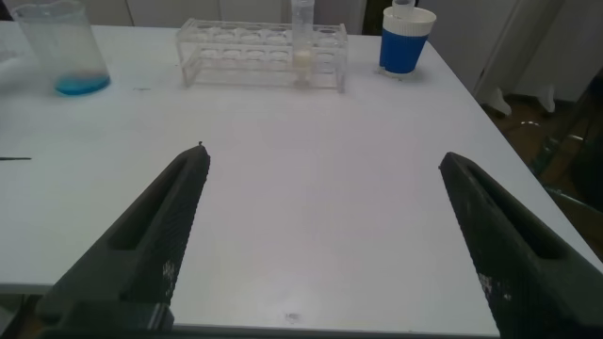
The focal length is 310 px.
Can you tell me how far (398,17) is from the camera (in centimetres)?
45.4

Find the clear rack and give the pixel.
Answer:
(259,56)

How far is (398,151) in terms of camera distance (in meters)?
0.357

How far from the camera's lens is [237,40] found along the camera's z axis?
44.4 centimetres

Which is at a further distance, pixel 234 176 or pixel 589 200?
pixel 589 200

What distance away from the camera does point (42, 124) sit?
38.1 cm

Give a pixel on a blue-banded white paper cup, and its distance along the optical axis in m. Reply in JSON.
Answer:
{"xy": [405, 42], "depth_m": 0.455}

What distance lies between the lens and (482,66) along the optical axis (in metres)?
1.459

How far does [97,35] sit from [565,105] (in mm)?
2212

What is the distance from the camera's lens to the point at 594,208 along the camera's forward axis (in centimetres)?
118.6

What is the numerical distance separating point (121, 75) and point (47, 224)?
0.961 feet

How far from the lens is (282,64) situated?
0.461 metres

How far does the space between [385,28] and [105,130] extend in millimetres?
416

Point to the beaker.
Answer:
[61, 47]

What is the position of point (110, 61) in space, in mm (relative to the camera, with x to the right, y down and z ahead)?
(-319, -188, 514)

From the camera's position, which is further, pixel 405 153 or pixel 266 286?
pixel 405 153

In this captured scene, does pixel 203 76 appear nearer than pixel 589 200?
Yes

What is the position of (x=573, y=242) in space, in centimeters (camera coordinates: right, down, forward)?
(24.1, 6.1, 26.7)

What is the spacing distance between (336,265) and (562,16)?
1.958 metres

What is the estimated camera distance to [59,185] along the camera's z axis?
304 mm
